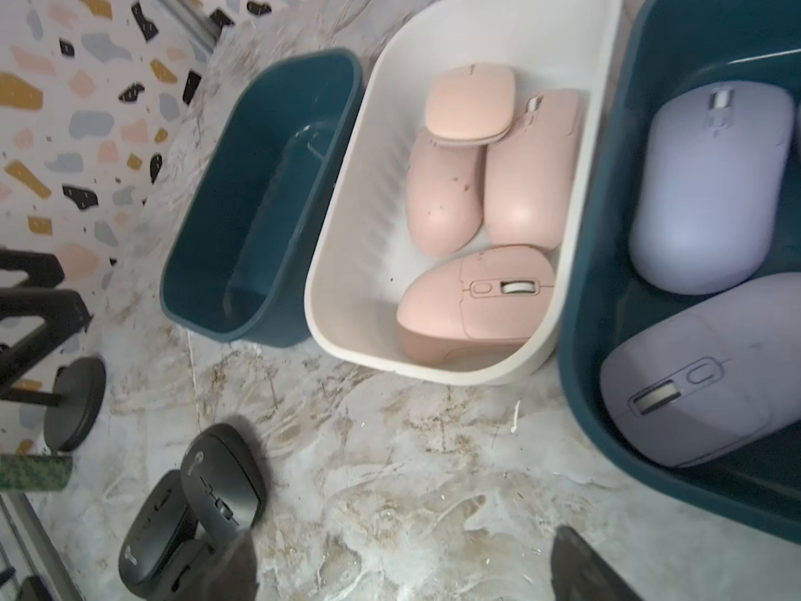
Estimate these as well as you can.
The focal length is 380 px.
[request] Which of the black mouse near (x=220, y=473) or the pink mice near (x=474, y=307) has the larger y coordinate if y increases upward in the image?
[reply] The pink mice.
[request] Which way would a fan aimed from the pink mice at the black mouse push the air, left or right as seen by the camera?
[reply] Left.
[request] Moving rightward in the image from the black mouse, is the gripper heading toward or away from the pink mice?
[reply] Toward.
